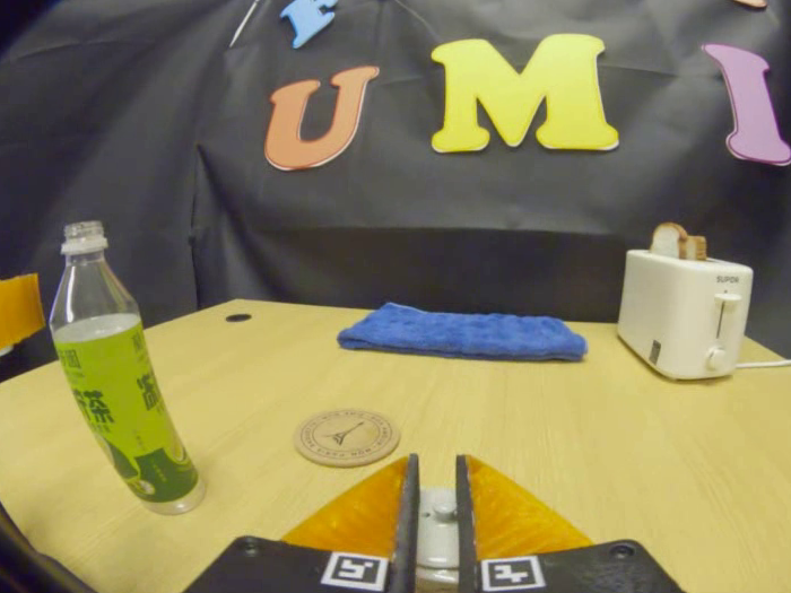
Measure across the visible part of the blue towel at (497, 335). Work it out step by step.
Physical size ≈ 35.3 cm
Edges: (355, 324), (586, 343)
Size in the image = √((586 - 355)² + (343 - 324)²) = 232 px
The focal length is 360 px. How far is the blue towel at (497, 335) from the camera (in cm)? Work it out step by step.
Distance = focal length · physical size / size in the image = 360 · 35.3 / 232 = 54.8 cm
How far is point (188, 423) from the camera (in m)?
0.270
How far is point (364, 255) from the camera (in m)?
0.720
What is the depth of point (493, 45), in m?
0.562
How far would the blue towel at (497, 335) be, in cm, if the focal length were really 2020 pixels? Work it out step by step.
Distance = focal length · physical size / size in the image = 2020 · 35.3 / 232 = 307.4 cm
